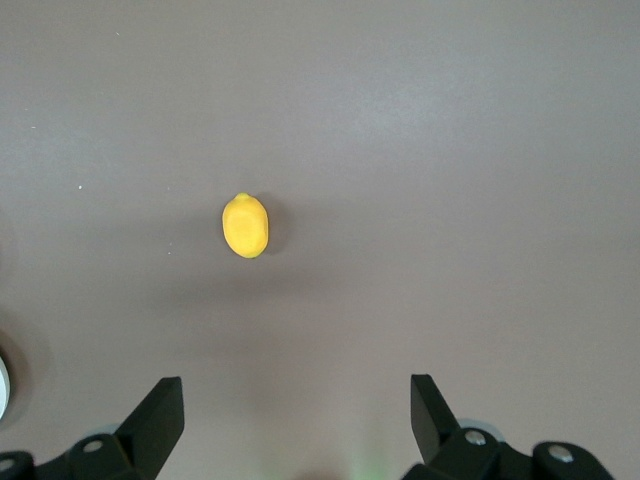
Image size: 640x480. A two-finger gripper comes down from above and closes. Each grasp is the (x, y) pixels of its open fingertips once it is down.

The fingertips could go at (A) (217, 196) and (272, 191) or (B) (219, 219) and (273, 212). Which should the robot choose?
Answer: B

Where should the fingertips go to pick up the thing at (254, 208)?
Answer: [[220, 224], [276, 223]]

